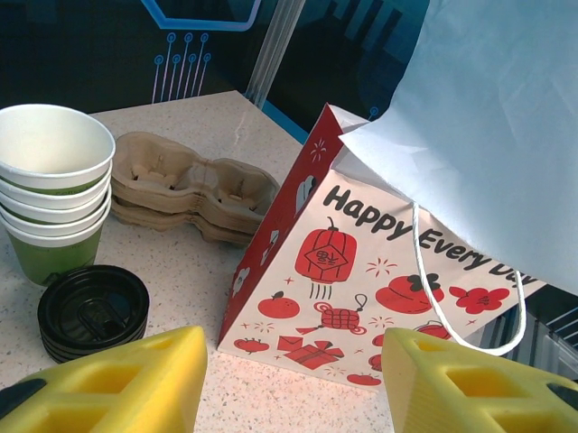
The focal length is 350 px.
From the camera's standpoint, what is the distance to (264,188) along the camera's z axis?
0.499 metres

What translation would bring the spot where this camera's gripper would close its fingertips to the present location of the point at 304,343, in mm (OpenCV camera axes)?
(15, 98, 272)

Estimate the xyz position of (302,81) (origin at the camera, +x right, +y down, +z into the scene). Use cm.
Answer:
(3.0, -30.5, 79.5)

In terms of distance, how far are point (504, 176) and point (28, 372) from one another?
1.359 feet

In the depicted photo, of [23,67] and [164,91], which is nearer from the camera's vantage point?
[23,67]

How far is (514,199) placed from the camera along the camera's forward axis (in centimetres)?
22.2

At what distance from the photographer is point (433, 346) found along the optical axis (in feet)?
0.255

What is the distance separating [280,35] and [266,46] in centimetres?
4.0

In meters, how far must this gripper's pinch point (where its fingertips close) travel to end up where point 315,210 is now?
0.161

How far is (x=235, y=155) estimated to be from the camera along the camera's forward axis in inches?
25.52

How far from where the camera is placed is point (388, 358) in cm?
8.9

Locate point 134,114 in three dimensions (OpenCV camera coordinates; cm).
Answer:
(-27.2, -17.9, 61.5)

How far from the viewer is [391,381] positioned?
8.6 cm

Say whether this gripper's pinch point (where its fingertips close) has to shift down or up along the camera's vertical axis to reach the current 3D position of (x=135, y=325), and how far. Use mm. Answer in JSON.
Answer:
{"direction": "down", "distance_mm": 66}

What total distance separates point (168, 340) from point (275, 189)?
16.26 inches

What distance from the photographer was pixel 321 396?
401 millimetres

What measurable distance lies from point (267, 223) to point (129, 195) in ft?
0.528

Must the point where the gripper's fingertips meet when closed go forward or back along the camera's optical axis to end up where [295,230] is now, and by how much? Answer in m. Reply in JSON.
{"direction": "forward", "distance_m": 0.169}

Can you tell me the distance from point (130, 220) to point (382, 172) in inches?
12.32

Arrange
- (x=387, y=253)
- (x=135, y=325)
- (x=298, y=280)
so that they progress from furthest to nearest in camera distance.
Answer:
(x=135, y=325)
(x=298, y=280)
(x=387, y=253)

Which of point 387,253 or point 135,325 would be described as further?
point 135,325

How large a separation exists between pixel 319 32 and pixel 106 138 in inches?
22.76

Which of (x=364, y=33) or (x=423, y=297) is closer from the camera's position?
(x=423, y=297)

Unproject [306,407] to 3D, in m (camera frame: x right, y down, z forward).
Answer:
(0.020, 0.212, 0.387)

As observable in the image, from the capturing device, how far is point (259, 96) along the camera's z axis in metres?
0.850

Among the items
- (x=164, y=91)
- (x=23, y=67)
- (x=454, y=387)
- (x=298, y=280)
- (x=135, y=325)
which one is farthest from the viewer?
(x=164, y=91)

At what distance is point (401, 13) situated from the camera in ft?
2.055
